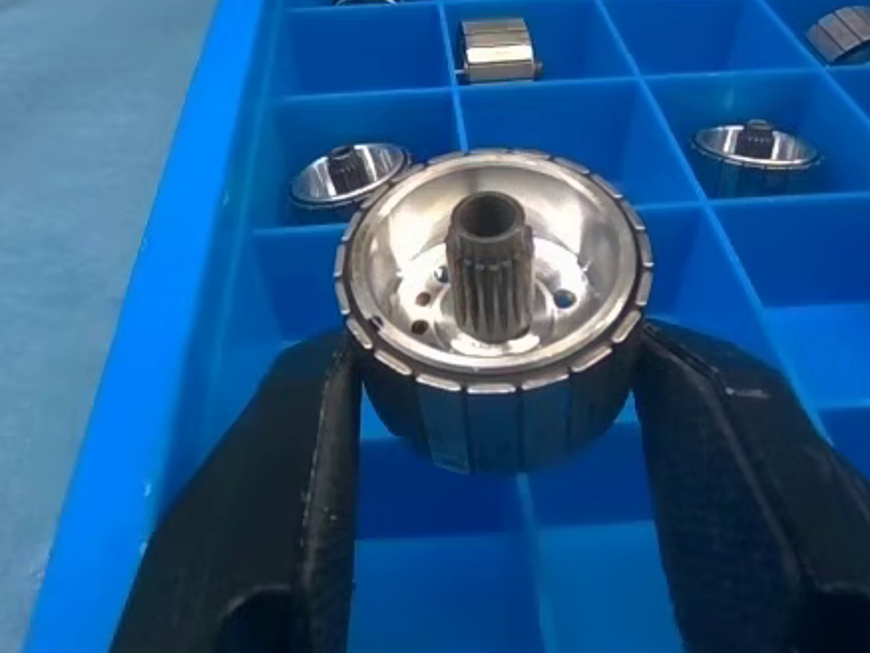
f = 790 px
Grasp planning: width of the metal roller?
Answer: 3.6 centimeters
